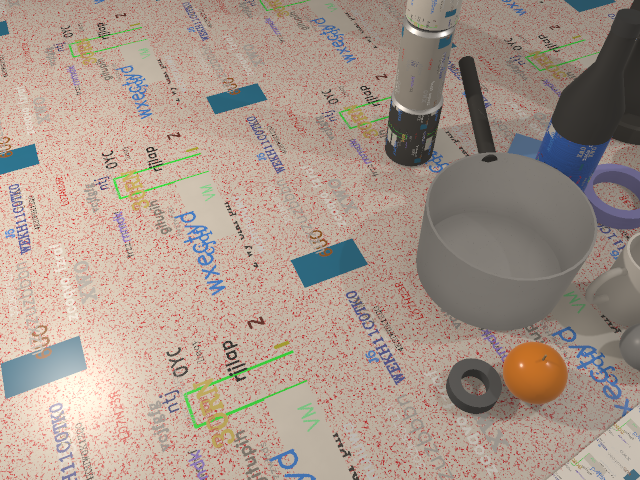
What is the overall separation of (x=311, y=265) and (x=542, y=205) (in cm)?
31.9

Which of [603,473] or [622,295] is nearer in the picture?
[603,473]

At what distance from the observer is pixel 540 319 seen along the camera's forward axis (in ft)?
2.486

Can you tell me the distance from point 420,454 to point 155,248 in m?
0.435

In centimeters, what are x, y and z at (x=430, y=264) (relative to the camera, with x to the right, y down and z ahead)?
(13.5, 3.0, 74.3)

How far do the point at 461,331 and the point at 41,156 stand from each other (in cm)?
67.8

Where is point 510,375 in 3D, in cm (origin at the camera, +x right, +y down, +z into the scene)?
(21.0, 15.0, 66.9)

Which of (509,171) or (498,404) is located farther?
(509,171)

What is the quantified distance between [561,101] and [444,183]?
0.557 ft

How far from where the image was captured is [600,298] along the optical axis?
74.8 cm

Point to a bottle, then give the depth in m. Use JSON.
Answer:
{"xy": [591, 106], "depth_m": 0.706}

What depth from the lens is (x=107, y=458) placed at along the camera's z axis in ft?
2.146

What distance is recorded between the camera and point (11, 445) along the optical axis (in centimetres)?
66.2

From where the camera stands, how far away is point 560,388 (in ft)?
2.155

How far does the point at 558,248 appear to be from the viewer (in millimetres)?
809

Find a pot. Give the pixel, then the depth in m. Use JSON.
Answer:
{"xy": [501, 231], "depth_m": 0.844}

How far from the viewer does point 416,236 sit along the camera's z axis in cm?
84.3

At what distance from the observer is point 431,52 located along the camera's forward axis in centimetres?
76.0

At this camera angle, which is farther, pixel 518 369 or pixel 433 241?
pixel 433 241
